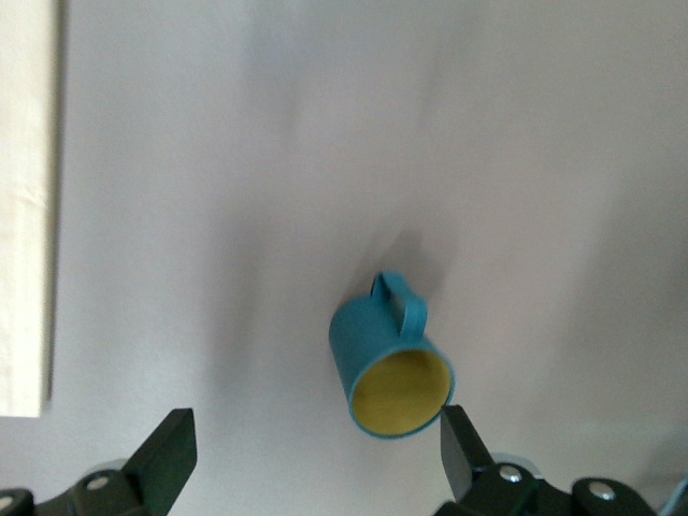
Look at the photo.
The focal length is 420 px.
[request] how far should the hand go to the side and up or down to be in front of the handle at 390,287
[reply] 4.6 cm right and 2.0 cm up to line up with the handle at 390,287.
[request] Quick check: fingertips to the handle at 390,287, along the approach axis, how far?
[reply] Close to 15.8 cm.
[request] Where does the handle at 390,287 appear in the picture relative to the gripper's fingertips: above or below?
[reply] The handle at 390,287 appears above the gripper's fingertips in the picture.
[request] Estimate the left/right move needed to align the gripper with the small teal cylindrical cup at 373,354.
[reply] Best guess: 3.0 cm right.
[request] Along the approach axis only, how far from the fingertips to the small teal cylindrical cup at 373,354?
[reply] It's 11.8 cm.
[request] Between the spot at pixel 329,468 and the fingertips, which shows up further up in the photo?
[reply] The fingertips are further up in the photo.
